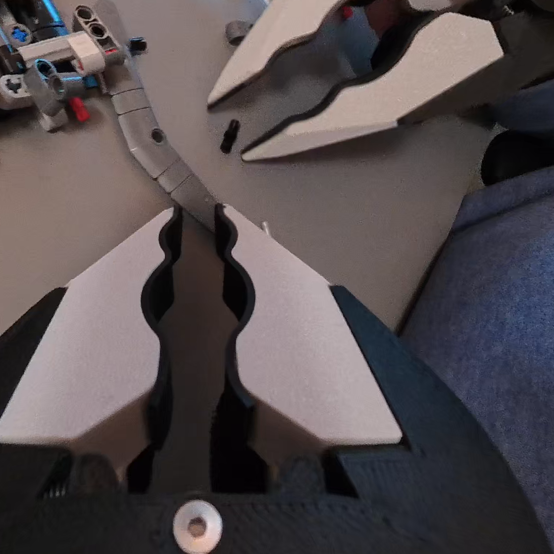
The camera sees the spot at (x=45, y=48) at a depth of 11.1 cm.
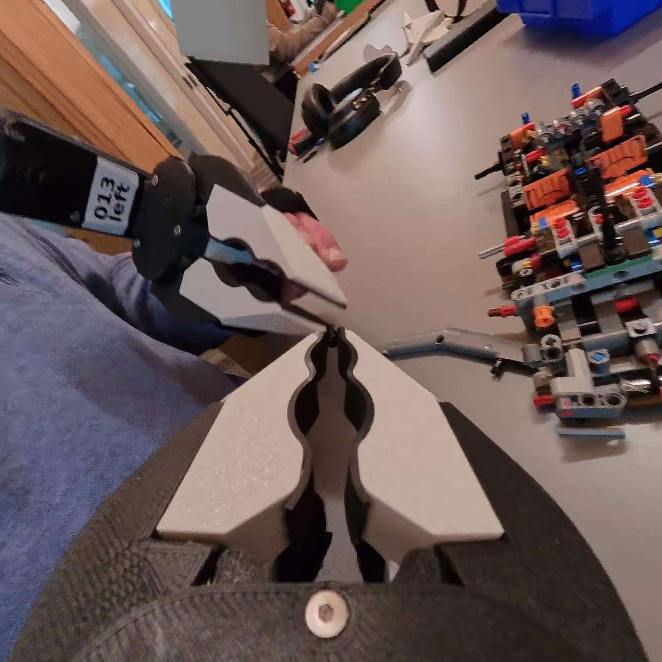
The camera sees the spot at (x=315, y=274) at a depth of 16.9 cm.
